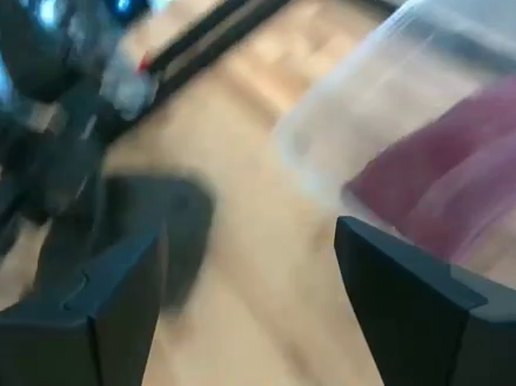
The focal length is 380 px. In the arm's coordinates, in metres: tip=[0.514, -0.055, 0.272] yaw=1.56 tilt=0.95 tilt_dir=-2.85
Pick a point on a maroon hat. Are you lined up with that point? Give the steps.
Maroon hat: at (508, 140)
Where the gripper would land if it went straight down: (360, 345)
Offset right in the image ≈ 0.115 m
Offset up in the image ≈ 0.094 m
Image right, in the arm's axes = (cos(yaw), sin(yaw)) = (cos(1.56), sin(1.56)) = (0.011, 1.000)
Image up, in the arm's axes = (-sin(yaw), cos(yaw)) = (-1.000, 0.011)
Move = offset right × image right + offset up × image up = 0.115 × (0.011, 1.000) + 0.094 × (-1.000, 0.011) = (-0.093, 0.116) m
Goal = tip + move = (0.514, -0.055) + (-0.093, 0.116) = (0.421, 0.061) m
Distance to move = √((-0.093)² + 0.116²) = 0.149 m
Lined up (within 0.02 m)? 0.149 ≥ 0.02, so no
